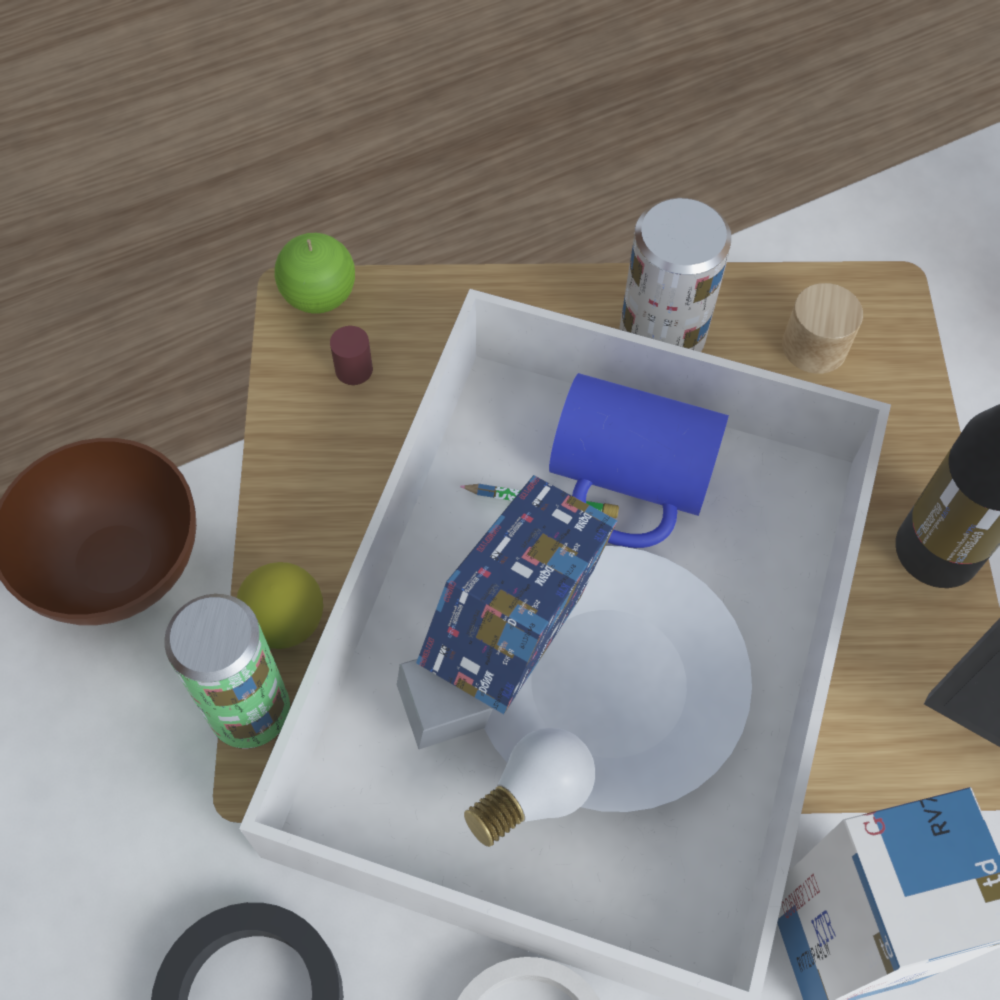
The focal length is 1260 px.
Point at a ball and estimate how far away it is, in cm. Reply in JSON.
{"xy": [283, 603], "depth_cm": 79.9}
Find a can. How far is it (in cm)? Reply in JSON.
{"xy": [228, 669], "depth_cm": 69.5}
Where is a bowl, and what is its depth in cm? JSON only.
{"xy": [96, 531], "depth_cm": 87.8}
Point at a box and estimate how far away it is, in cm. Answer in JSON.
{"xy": [893, 898], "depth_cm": 59.0}
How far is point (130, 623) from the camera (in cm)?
85.1
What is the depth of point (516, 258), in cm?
182.5
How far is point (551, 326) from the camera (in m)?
0.887
